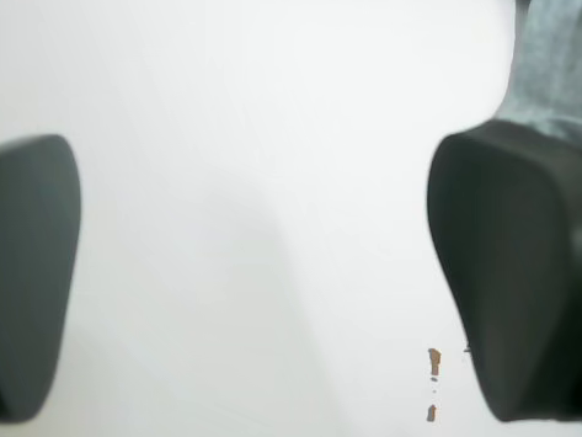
Q: Let me know the depth of the surface at 359,38.
a. 14.8 centimetres b. 28.5 centimetres
A: b
Q: Find the distance between the surface at 231,299 and the surface at 14,101.
a. 7.7 centimetres b. 28.1 centimetres c. 14.7 centimetres d. 53.8 centimetres
A: c
Q: Camera distance of the surface at 197,166?
a. 13.7 centimetres b. 26.6 centimetres c. 7.0 centimetres d. 51.8 centimetres
A: b
Q: is the surface at 27,277 further away than 16 centimetres from cam
a. Yes b. No
A: b
Q: Seen from the camera, which is farther off, the surface at 239,305 or the surface at 14,101?
a. the surface at 14,101 b. the surface at 239,305
A: a
Q: Find the real distance, not the image one, between the surface at 239,305 and the surface at 27,277.
a. 21.2 centimetres b. 14.3 centimetres
A: b
Q: What distance is the surface at 231,299 from the camera at?
a. 15.2 centimetres b. 23.5 centimetres
A: b
